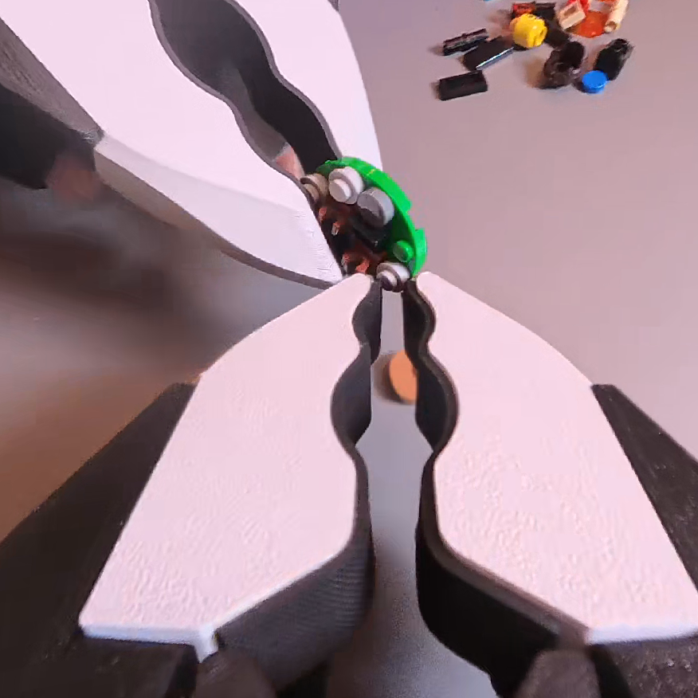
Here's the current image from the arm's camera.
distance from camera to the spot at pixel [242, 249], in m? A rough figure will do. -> ~0.14 m
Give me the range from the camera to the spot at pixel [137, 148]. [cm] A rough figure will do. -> ~13 cm
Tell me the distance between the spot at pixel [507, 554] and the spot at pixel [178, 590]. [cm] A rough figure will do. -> ~4 cm
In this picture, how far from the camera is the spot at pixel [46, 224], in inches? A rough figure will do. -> ~9 in
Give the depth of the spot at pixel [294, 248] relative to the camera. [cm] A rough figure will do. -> ~14 cm
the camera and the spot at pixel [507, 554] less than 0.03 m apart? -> No
